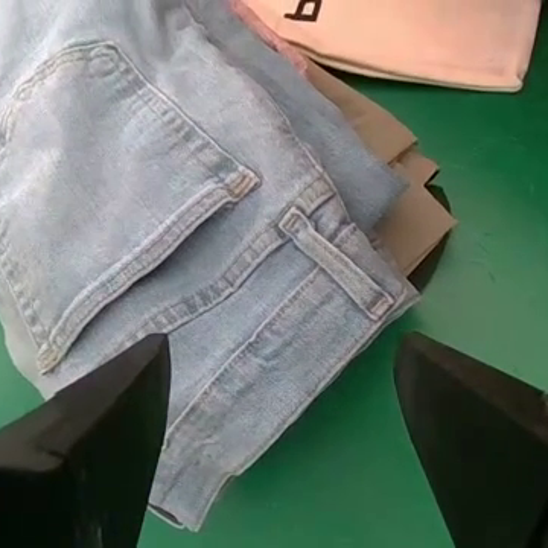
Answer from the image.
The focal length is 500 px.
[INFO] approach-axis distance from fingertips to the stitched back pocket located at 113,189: 6.8 in
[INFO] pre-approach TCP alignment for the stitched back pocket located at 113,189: Left 3.2 in / up 0.2 in
